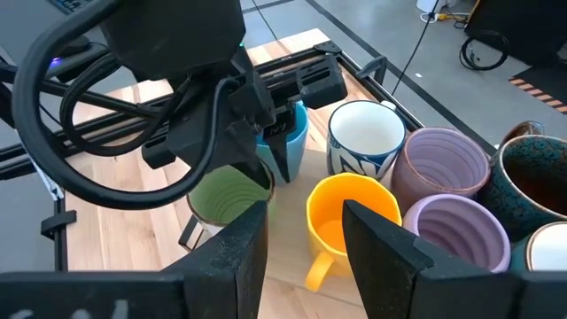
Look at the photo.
In this image, the depth of the orange mug at (345,186) is roughly 12.1 in.
Between the blue mug at (367,127) and the lilac mug at (441,167), the end effector is closest to the blue mug.
